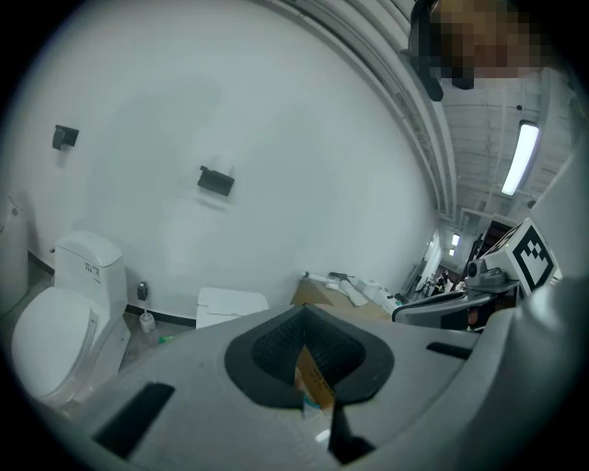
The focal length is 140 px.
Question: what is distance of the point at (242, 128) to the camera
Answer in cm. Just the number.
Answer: 59.8

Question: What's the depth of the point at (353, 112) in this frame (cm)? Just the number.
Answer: 84.6

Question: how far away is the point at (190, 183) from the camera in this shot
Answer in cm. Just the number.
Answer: 57.8

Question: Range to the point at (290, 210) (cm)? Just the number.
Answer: 88.7

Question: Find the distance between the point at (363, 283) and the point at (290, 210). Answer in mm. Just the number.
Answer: 1089

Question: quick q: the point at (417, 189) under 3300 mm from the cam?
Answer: Yes.

